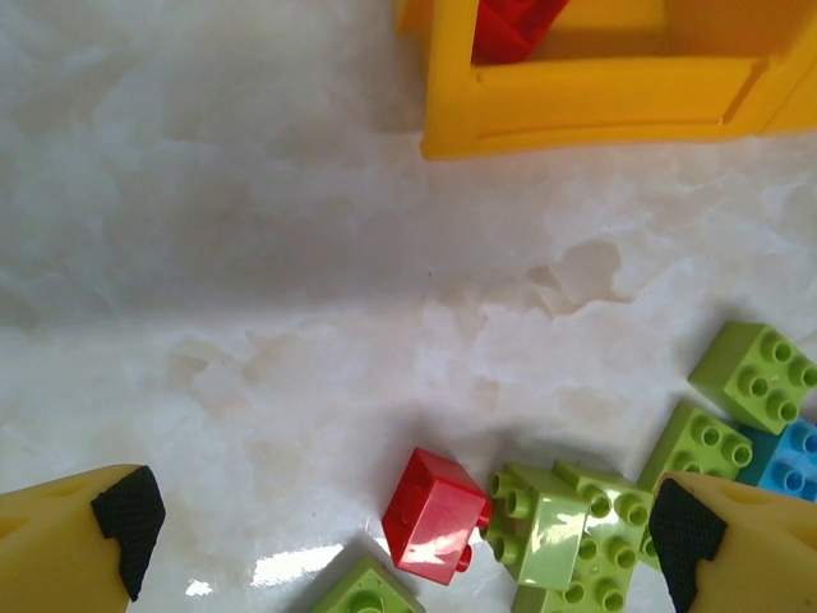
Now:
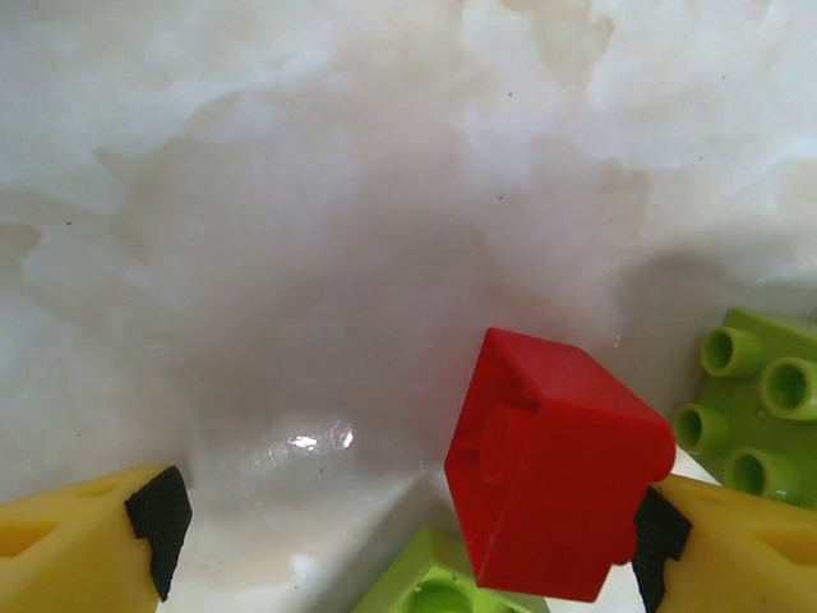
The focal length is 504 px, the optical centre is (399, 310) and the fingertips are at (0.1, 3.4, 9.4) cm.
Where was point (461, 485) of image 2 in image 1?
[390, 527]
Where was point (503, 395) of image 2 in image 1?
[418, 480]
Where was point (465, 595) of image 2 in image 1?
[380, 601]
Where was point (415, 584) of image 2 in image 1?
[355, 585]
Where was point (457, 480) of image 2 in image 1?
[388, 525]
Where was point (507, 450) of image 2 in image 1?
[416, 502]
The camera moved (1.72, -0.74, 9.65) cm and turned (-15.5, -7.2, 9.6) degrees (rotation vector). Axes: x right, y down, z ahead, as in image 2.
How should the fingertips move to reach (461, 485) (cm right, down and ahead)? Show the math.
Same point in image 1: (390, 527)
Lens distortion: small
With the camera's turn undone = (390, 527) rotated by (15.5, 7.2, -9.6) degrees = (475, 374)
Parallax in y = 374 - 485 = -111 px
Pixels from centre = 374 - 310 = 64 px
Depth = (focal length * move down - pixels from centre * move ahead) / parallax = (504 * (-0.74) - 64 * 9.65) / (-111) = (-372.96 - 617.6) / (-111) = -990.56 / (-111) = 8.9 cm
Right of the camera = (x - centre x) * depth / focal length = (461 - 399) * 8.9 / 504 = 1.1 cm
Down from the camera = (y - centre y) * depth / focal length = (485 - 310) * 8.9 / 504 = 3.1 cm
Offset = (right, down, depth) - fingertips = (1.1, 3.1, 8.9) - (0.1, 3.4, 9.4) = (1.0, -0.3, -0.5) cm
If I closed now, would that point be between the fingertips? yes
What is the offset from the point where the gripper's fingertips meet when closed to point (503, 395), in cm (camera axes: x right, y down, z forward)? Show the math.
Same point in image 1: (418, 480)
Lens distortion: small
With the camera's turn undone = (418, 480) rotated by (15.5, 7.2, -9.6) degrees = (496, 329)
Parallax in y = 329 - 395 = -66 px
Pixels from centre = 329 - 310 = 19 px
Depth = (focal length * move down - pixels from centre * move ahead) / parallax = (504 * (-0.74) - 19 * 9.65) / (-66) = (-372.96 - 183.35) / (-66) = -556.31 / (-66) = 8.4 cm
Right of the camera = (x - centre x) * depth / focal length = (503 - 399) * 8.4 / 504 = 1.7 cm
Down from the camera = (y - centre y) * depth / focal length = (395 - 310) * 8.4 / 504 = 1.4 cm
Offset = (right, down, depth) - fingertips = (1.7, 1.4, 8.4) - (0.1, 3.4, 9.4) = (1.6, -2.0, -1.0) cm
If I closed now, would that point be between the fingertips? no
